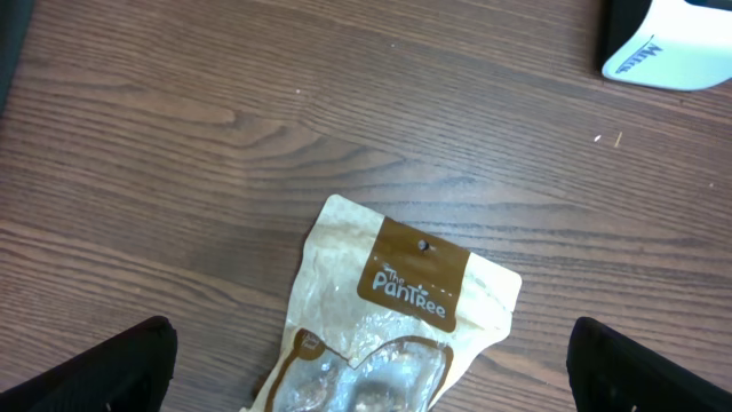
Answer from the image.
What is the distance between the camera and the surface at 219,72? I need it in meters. 0.286 meters
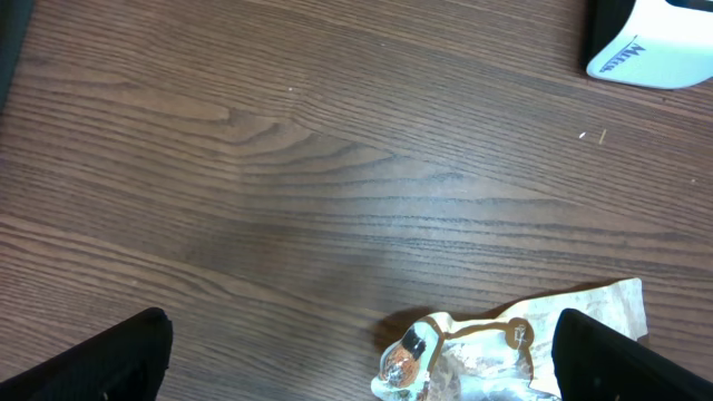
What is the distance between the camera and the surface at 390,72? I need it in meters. 0.290 meters
